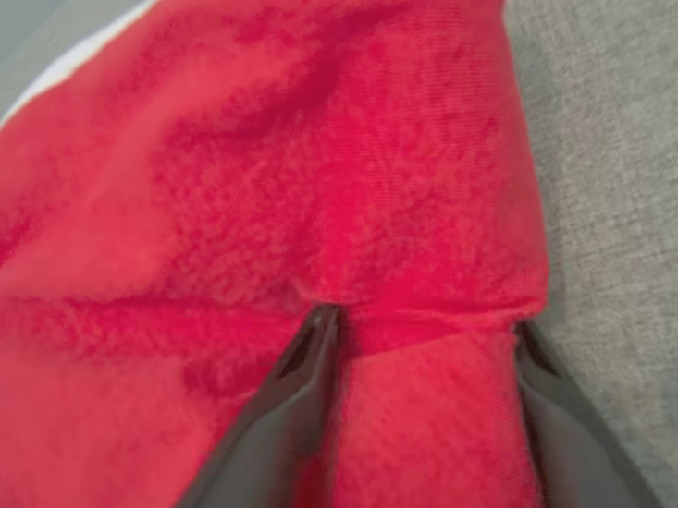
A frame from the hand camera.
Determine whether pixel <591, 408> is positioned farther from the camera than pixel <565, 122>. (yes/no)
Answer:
No.
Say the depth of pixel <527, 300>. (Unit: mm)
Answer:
84
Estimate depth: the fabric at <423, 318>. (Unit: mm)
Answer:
92
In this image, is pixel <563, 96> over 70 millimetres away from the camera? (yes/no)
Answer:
Yes.
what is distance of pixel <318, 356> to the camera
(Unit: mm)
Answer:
88
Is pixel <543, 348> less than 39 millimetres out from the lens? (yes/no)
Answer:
No.
